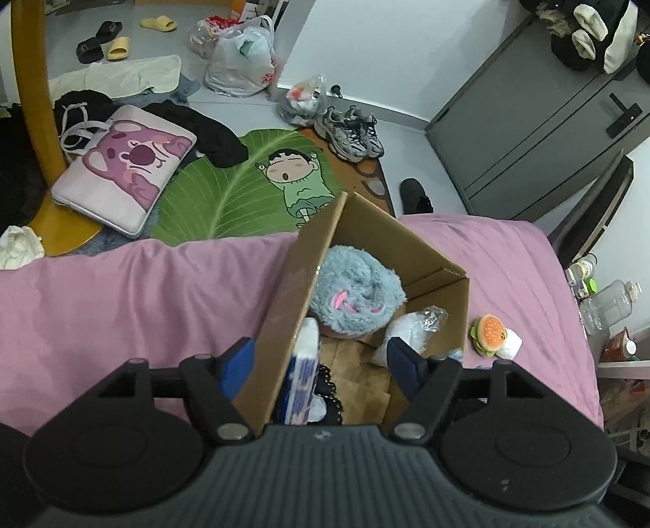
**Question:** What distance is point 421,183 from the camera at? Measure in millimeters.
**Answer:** 1238

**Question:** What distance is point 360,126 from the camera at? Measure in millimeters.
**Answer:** 1049

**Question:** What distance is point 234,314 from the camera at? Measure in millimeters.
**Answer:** 240

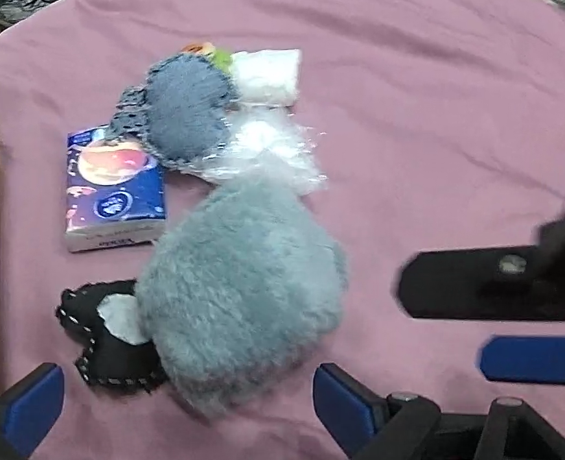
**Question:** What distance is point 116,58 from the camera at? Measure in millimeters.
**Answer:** 298

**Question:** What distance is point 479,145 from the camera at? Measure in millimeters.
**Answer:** 308

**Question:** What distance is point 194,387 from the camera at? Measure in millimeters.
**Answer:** 160

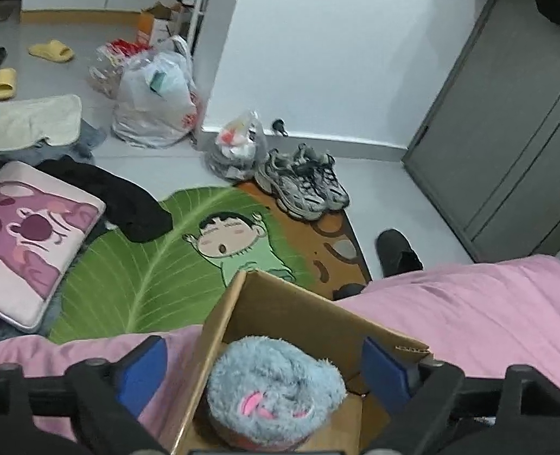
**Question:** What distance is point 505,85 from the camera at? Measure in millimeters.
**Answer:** 1180

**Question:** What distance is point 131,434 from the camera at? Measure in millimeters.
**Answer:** 64

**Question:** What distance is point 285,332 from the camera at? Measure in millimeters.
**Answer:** 278

